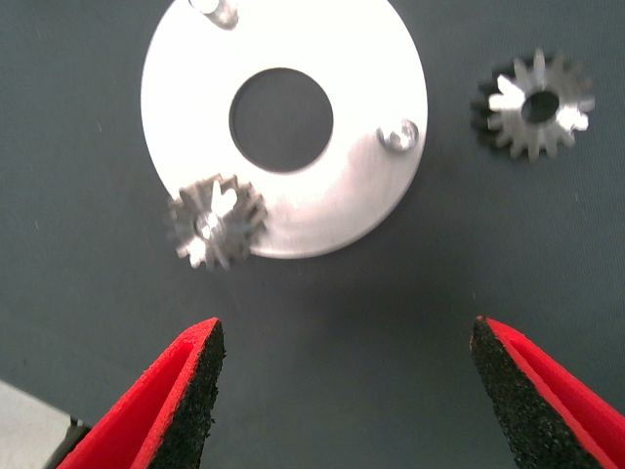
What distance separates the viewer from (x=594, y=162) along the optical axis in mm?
177

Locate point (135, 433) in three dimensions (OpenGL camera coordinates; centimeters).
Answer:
(-3.3, -3.5, -6.7)

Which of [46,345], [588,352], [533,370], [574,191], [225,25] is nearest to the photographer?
[533,370]

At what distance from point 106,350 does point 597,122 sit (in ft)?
0.964

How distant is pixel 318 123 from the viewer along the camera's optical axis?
0.179 metres

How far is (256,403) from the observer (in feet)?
0.782

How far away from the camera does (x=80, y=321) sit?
0.229 m

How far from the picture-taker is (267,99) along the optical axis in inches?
7.00

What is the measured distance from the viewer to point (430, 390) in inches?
8.89

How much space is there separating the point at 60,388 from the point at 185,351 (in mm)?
222

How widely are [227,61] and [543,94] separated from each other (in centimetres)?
14.2

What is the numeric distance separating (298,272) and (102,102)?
0.429 feet

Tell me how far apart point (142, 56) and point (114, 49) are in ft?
0.044

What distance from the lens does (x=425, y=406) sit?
23.0 centimetres

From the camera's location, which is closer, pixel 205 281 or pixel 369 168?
pixel 369 168

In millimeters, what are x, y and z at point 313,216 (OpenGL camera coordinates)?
(-1, 13, -188)

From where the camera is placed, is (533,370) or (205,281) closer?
(533,370)

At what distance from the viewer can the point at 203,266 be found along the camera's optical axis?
0.208 m

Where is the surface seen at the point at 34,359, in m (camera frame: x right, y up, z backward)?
(-0.181, -0.076, -0.240)

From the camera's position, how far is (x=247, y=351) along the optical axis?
22.5cm

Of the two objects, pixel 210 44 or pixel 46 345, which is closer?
pixel 210 44

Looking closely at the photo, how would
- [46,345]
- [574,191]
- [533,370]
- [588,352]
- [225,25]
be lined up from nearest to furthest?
[533,370], [225,25], [574,191], [588,352], [46,345]

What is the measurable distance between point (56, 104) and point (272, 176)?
0.380 ft
